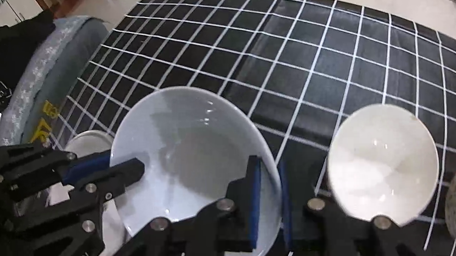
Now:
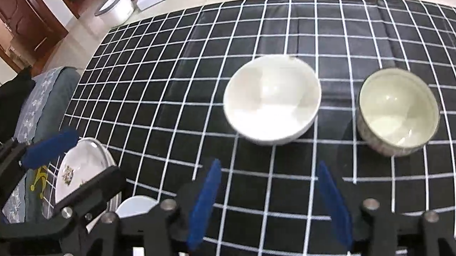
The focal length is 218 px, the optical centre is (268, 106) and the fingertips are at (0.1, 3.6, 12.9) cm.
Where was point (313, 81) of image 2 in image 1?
[430, 154]
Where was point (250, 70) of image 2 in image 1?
[364, 117]
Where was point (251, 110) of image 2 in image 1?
[345, 164]
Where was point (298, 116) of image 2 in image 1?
[392, 182]
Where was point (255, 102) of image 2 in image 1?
[351, 153]
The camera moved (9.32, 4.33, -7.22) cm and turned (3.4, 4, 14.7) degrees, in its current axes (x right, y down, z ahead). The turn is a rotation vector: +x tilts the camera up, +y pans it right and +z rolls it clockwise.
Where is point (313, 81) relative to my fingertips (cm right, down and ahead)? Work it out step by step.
In image 1: (430, 154)
Lens distortion: too large to triangulate
Estimated depth ≈ 23.1 cm
Right of the camera = (x − centre x) × depth / focal length = (313 − 268) × 23.1 / 218 = 4.8 cm
Down from the camera = (y − centre y) × depth / focal length = (81 − 106) × 23.1 / 218 = -2.6 cm
Offset = (right, down, depth) − fingertips = (4.8, -2.6, 23.1) − (0.1, 3.6, 12.9) = (4.7, -6.2, 10.2) cm
Is that point where the fingertips would close? no
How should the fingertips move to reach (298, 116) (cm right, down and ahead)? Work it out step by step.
In image 1: (392, 182)
Lens distortion: too large to triangulate
Estimated depth ≈ 26.0 cm
Right of the camera = (x − centre x) × depth / focal length = (298 − 268) × 26.0 / 218 = 3.6 cm
Down from the camera = (y − centre y) × depth / focal length = (116 − 106) × 26.0 / 218 = 1.2 cm
Offset = (right, down, depth) − fingertips = (3.6, 1.2, 26.0) − (0.1, 3.6, 12.9) = (3.5, -2.4, 13.1) cm
Is that point where the fingertips would close? no
